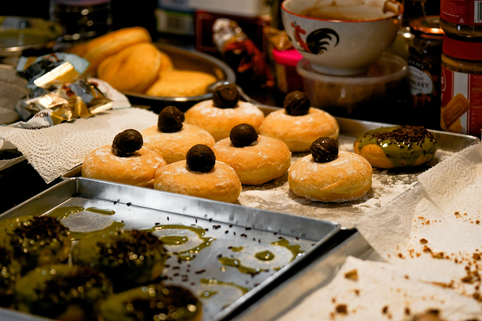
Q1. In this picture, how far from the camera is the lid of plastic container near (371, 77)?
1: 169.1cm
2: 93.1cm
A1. 2: 93.1cm

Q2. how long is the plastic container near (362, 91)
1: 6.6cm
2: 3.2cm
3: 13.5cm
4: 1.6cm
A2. 3: 13.5cm

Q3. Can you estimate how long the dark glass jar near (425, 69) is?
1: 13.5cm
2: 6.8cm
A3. 1: 13.5cm

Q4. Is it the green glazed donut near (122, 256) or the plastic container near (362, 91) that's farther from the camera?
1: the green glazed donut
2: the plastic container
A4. 2: the plastic container

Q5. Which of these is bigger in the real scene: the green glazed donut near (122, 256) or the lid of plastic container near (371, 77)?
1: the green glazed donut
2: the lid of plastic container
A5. 2: the lid of plastic container

